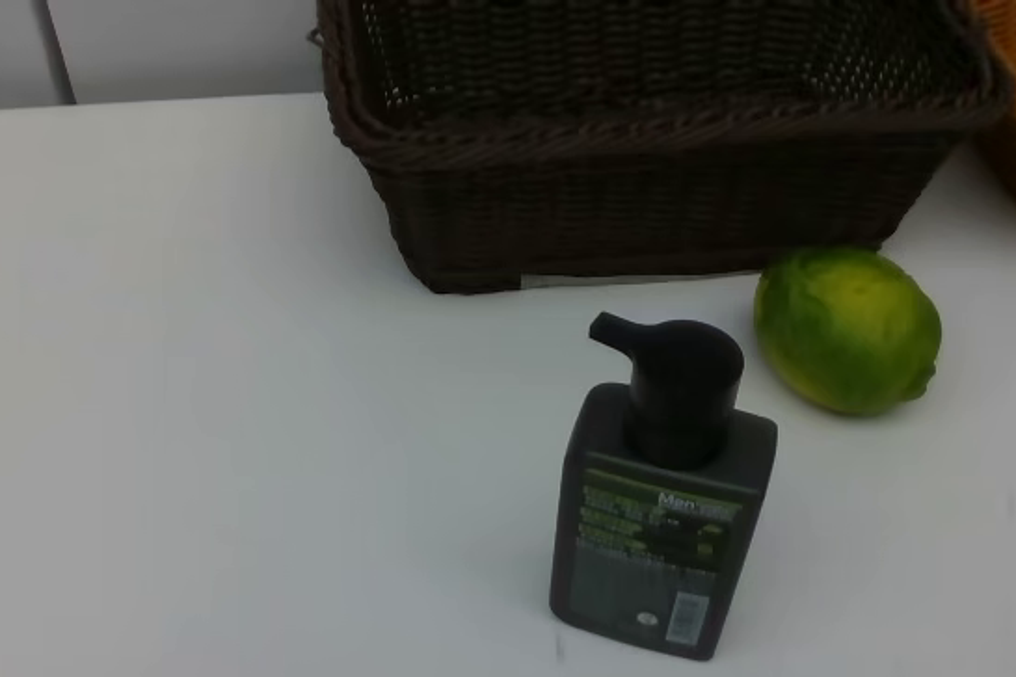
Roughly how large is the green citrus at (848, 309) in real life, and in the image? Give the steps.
True span ≈ 6.9 cm
Edges: (848, 250), (848, 413)
Apparent span = 413 - 250 = 163 px
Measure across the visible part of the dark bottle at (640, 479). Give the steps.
True span ≈ 6.1 cm
Edges: (564, 464), (761, 503)
Apparent span = √((761 - 564)² + (503 - 464)²) = 201 px
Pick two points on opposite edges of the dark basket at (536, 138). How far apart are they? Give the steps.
True span ≈ 25.9 cm
Edges: (348, 146), (953, 146)
Apparent span = 953 - 348 = 605 px
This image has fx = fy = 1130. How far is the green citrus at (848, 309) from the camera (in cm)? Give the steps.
Distance from the camera = focal length × true span / apparent span = 1130 × 6.9 / 163 = 47.8 cm
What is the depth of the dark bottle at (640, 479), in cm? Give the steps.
Distance from the camera = focal length × true span / apparent span = 1130 × 6.1 / 201 = 34.3 cm
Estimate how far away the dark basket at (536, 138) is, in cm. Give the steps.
Distance from the camera = focal length × true span / apparent span = 1130 × 25.9 / 605 = 48.4 cm
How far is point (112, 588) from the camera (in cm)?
43.0
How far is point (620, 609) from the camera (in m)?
0.401
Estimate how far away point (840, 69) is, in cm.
60.9
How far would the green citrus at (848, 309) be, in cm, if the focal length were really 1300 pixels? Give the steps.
Distance from the camera = focal length × true span / apparent span = 1300 × 6.9 / 163 = 55.0 cm
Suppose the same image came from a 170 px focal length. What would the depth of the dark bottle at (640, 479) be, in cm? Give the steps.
Distance from the camera = focal length × true span / apparent span = 170 × 6.1 / 201 = 5.2 cm
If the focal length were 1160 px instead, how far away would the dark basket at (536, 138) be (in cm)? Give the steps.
Distance from the camera = focal length × true span / apparent span = 1160 × 25.9 / 605 = 49.7 cm
